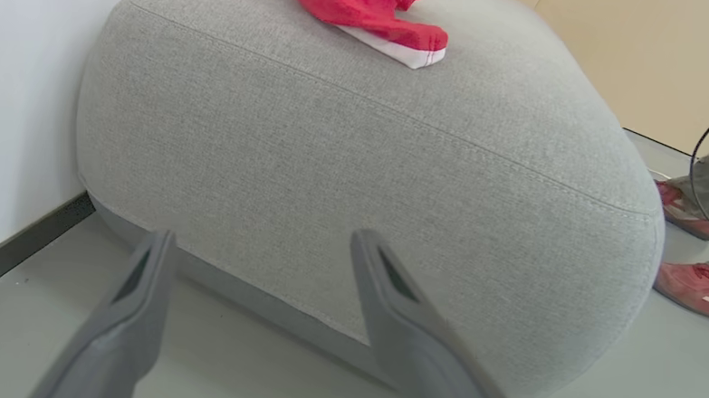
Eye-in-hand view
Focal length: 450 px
**Question:** Less than 20cm between the lens and the spot at <207, 234>? Yes or no?
**Answer:** No

**Question:** The spot at <253, 191> from the spot at <8, 322>, distance in centimeters?
**Answer:** 32

**Question:** How far from the camera would you say the spot at <455, 106> is in centimeters?
**Answer:** 36

**Question:** the spot at <8, 322> or the spot at <227, 108> nearer to camera
**Answer:** spot at <227, 108>

